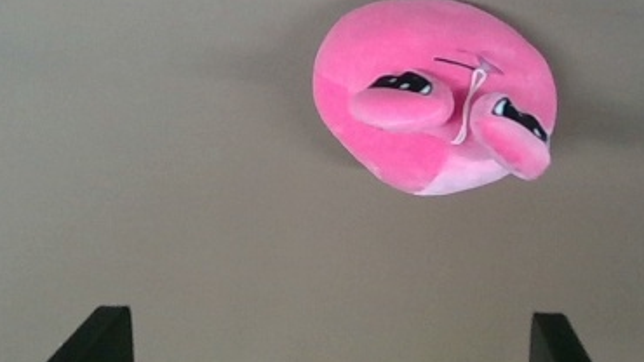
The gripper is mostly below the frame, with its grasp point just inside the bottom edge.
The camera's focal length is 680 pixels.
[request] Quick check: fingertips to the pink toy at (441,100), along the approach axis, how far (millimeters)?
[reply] The pink toy at (441,100) is 241mm ahead.
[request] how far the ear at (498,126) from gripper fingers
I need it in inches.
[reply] Looks like 10.3in.
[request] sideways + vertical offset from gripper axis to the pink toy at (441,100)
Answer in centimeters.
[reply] You'd move 4.9cm to the right and 4.1cm up.
